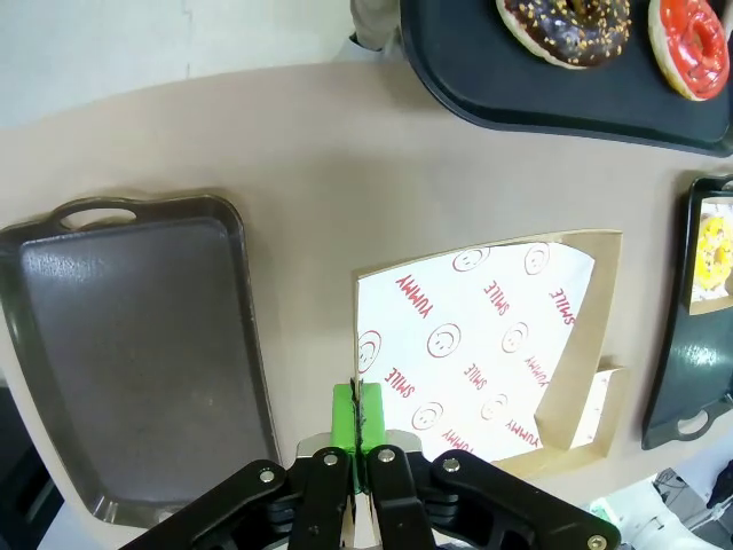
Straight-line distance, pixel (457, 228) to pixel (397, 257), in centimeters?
6.1 centimeters

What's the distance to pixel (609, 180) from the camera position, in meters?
0.377 meters

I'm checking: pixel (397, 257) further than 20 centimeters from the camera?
yep

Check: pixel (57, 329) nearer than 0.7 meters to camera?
yep

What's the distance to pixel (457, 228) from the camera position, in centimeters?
37.3 centimeters

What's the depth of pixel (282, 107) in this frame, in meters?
0.328 meters

